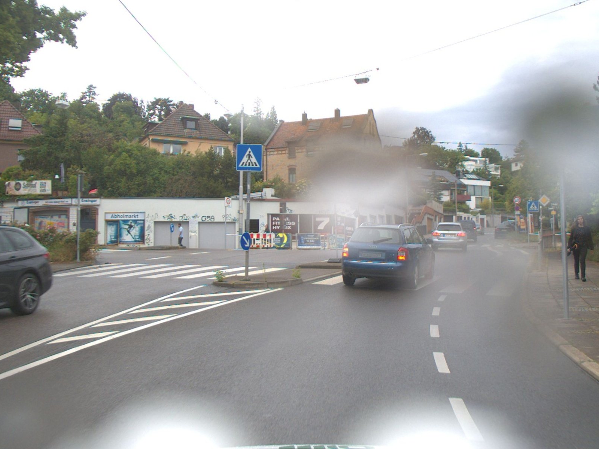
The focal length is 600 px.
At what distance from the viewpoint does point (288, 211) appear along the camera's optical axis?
43.8 m

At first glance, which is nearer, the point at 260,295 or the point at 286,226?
the point at 260,295

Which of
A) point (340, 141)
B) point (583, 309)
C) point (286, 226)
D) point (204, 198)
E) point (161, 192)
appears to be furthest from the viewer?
point (340, 141)

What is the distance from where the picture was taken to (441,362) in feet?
22.3

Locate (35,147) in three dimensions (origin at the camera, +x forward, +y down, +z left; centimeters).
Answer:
(4822, -590, 2113)

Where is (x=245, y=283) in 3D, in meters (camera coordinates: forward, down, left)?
(13.46, 1.24, 1.21)

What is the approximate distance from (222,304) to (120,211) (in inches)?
1294

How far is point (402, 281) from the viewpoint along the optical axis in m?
13.6

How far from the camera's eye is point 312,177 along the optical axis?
232 ft

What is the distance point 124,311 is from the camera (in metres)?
10.1

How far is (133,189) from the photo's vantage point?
46.9m

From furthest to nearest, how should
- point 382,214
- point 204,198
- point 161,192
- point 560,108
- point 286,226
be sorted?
1. point 382,214
2. point 161,192
3. point 204,198
4. point 286,226
5. point 560,108

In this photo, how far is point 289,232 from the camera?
144 ft

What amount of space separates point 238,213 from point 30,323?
3288 centimetres

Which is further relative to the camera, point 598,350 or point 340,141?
point 340,141

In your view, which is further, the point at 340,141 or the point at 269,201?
the point at 340,141

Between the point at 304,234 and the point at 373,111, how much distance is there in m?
39.3

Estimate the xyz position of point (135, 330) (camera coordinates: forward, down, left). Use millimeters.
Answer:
(8236, 1374, 2240)

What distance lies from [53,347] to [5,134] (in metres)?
59.0

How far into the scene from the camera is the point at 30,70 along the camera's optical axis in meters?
18.3

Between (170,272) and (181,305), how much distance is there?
712 cm

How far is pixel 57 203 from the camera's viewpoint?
137ft

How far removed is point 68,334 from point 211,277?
25.5 ft
